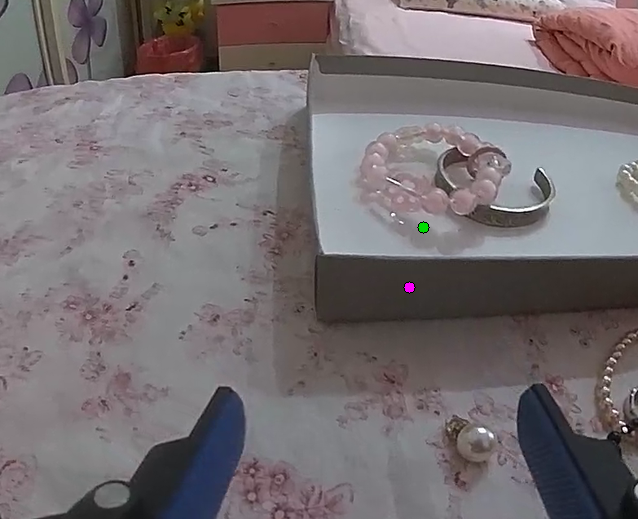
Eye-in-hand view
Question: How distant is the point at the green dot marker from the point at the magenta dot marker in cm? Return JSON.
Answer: {"answer_cm": 6.5}

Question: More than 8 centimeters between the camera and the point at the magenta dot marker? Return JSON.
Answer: {"answer": true}

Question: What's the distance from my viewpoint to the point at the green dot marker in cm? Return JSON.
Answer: {"answer_cm": 24.1}

